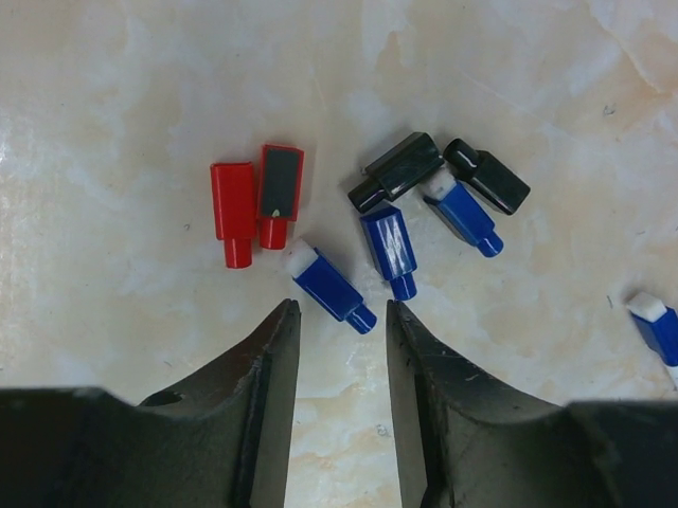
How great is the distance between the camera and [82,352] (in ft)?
0.516

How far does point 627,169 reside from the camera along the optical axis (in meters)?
0.185

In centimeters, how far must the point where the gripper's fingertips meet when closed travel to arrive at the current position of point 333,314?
1.3

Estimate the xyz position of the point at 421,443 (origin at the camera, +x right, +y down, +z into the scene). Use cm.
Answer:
(1.6, 3.6, 8.6)

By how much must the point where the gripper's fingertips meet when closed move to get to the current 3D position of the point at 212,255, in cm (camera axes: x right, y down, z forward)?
(-4.5, -1.9, 0.9)

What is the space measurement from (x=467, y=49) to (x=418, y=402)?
0.412ft

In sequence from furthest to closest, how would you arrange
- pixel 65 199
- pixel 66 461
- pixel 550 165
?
pixel 550 165 → pixel 65 199 → pixel 66 461

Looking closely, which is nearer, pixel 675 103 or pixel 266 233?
pixel 266 233

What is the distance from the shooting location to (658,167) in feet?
0.616

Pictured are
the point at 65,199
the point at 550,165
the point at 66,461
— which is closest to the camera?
the point at 66,461

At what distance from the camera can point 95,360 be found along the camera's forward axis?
0.159 metres

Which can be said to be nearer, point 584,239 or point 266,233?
point 266,233

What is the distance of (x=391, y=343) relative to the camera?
5.24 inches

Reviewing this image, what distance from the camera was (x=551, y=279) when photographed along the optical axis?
0.191 metres

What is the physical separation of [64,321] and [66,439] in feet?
0.468

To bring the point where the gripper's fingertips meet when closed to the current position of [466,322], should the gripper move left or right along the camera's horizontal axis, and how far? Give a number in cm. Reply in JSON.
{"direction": "right", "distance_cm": 5.1}

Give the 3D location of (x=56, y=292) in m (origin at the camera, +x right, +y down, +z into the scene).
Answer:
(-0.093, 0.013, 0.150)

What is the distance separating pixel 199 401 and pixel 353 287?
9.5 centimetres

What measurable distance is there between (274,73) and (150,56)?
0.037 metres

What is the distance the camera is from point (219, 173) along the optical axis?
0.141m

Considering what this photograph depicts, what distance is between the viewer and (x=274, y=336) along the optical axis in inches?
4.30

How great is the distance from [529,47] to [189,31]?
116 millimetres

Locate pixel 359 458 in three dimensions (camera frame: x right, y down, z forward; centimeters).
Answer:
(0.9, 8.8, 19.4)

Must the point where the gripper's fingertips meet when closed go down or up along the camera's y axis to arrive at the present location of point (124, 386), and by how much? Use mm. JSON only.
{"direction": "down", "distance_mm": 28}

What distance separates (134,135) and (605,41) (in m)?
0.171

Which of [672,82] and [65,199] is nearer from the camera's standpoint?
[65,199]

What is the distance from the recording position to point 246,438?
0.212 ft
